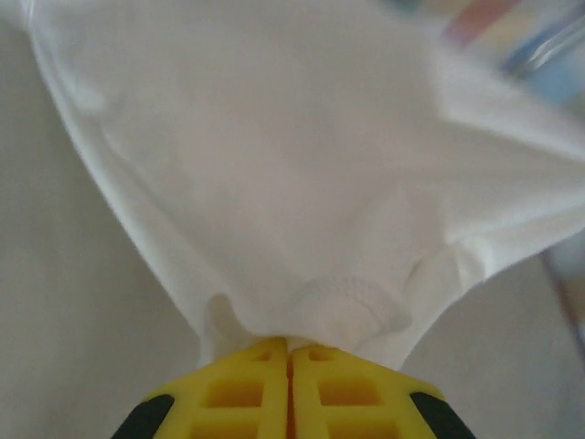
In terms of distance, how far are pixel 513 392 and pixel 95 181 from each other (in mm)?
560

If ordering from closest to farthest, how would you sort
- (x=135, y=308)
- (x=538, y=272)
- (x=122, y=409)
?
(x=122, y=409) → (x=135, y=308) → (x=538, y=272)

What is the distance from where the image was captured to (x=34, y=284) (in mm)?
244

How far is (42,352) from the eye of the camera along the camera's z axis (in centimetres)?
23.2

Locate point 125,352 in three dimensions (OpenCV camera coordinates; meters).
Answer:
(-0.117, 0.095, 0.257)

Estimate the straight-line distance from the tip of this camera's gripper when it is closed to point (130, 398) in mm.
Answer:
210

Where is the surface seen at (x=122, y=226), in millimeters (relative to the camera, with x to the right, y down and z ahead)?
(-134, 5, 290)

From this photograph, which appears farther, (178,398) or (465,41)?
(465,41)

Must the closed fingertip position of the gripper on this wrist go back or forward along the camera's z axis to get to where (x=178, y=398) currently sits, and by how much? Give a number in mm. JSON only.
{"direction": "back", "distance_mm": 30}

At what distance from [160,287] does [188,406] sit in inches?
9.58

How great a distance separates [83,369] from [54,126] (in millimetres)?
193

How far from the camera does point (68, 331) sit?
0.24 metres

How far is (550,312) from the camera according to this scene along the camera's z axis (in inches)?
24.25

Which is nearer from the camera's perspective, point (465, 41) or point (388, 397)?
point (388, 397)

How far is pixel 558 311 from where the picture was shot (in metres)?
0.63

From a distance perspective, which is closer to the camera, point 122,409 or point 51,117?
point 122,409

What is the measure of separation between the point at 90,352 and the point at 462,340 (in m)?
0.43

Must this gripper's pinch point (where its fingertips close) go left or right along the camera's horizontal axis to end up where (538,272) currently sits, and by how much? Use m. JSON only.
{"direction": "right", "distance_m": 0.459}

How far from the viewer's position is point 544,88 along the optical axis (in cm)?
78.2

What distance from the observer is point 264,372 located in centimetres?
7.2

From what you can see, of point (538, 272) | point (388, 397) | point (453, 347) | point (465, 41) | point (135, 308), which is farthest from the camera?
point (465, 41)

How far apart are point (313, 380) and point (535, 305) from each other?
67.7 cm

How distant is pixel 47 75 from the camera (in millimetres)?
297

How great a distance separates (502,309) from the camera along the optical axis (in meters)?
0.54

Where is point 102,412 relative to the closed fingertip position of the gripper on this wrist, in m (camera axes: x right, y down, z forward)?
(-0.124, 0.092, 0.144)

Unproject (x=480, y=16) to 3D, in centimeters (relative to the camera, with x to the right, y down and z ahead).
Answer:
(37.0, -39.0, 68.0)

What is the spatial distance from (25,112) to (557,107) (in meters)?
0.93
